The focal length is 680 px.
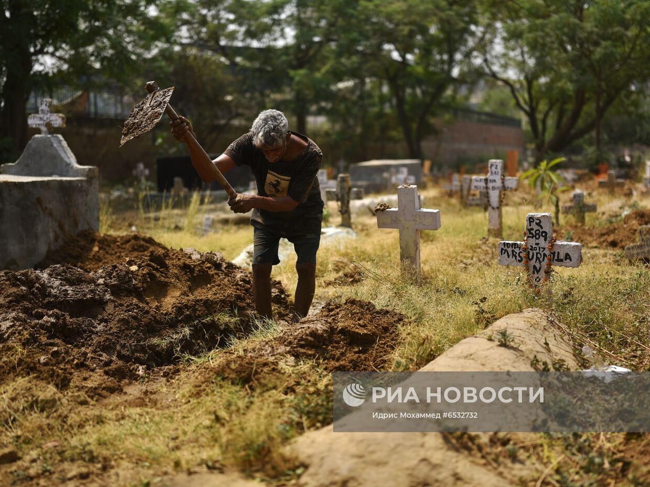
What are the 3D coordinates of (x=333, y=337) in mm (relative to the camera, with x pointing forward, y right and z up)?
(4336, 56, -599)

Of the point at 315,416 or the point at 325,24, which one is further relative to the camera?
the point at 325,24

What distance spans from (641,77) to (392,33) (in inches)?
367

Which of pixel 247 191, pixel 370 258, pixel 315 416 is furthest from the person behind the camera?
pixel 247 191

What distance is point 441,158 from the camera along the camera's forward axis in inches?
1315

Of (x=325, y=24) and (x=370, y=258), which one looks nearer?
(x=370, y=258)

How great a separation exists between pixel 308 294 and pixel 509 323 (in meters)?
1.60

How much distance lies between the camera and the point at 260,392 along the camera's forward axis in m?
3.67

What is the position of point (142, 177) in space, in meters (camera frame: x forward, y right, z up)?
(21.38, -5.71, 2.07)

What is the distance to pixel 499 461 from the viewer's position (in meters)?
2.98

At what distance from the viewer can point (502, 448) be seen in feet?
10.1

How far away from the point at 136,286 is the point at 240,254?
320 cm

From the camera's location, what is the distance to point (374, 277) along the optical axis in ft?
20.0

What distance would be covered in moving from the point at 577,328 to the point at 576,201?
6482mm

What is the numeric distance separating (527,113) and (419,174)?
1216 centimetres

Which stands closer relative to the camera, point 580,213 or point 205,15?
point 580,213

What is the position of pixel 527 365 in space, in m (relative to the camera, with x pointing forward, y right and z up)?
(3.65, 1.09, -0.65)

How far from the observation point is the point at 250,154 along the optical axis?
509cm

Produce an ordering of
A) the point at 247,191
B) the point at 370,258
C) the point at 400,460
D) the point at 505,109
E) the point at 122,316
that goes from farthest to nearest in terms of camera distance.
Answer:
the point at 505,109, the point at 247,191, the point at 370,258, the point at 122,316, the point at 400,460

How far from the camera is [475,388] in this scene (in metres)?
3.42

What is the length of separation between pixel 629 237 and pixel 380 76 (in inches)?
816

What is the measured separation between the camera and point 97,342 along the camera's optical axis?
15.2ft

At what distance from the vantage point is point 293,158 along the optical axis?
4937 millimetres
